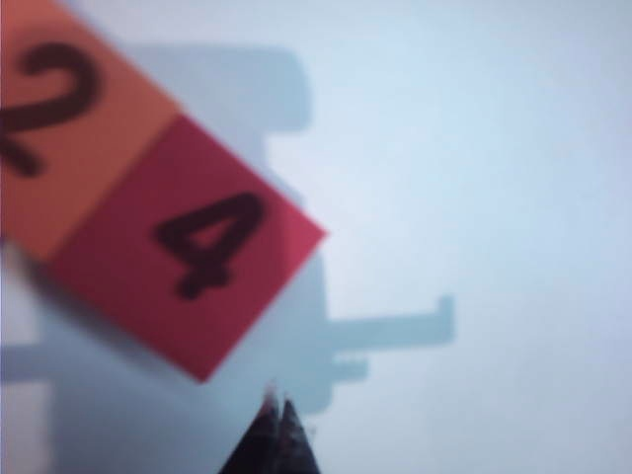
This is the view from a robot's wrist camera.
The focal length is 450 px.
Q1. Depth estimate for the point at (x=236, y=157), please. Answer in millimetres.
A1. 114

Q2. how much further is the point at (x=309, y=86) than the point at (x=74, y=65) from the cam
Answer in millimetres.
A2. 60

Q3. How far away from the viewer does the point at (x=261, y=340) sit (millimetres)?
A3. 169

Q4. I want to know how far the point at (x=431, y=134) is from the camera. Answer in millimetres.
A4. 176

